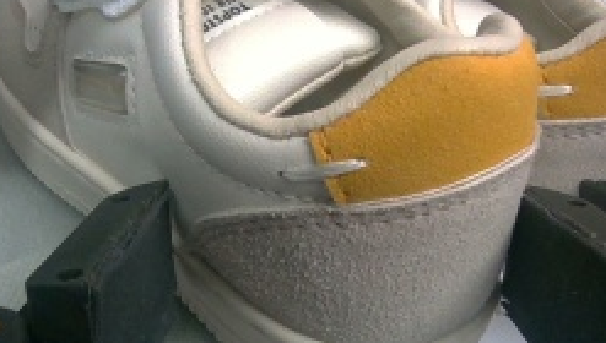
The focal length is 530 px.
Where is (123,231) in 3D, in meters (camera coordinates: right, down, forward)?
(-0.026, 0.009, 0.076)

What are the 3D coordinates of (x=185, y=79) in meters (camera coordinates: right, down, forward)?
(-0.019, -0.015, 0.085)

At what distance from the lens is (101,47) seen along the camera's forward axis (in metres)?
0.098

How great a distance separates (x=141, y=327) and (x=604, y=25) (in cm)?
10.2

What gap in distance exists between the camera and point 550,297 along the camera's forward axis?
0.082m

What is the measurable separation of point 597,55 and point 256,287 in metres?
0.080

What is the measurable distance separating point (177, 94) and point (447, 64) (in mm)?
44

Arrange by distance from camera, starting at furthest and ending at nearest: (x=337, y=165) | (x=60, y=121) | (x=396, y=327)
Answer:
(x=60, y=121)
(x=396, y=327)
(x=337, y=165)

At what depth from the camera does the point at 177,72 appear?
0.086m

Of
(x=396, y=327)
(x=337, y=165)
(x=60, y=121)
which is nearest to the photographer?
(x=337, y=165)

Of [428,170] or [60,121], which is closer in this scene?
[428,170]

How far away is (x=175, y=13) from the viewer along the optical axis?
8.3cm

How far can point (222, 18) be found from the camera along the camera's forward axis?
0.105 meters

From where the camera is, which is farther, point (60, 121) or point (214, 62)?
point (60, 121)

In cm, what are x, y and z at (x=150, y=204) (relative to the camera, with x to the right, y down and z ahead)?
(-2.4, 0.5, 8.4)

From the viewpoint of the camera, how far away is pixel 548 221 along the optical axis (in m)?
0.083

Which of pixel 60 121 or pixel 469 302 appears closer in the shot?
pixel 469 302

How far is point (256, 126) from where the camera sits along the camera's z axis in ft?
0.284

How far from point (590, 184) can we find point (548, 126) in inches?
0.57

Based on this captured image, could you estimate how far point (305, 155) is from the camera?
0.076m

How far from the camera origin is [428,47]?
0.071 meters

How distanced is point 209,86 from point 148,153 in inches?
0.65

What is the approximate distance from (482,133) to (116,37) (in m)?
0.065
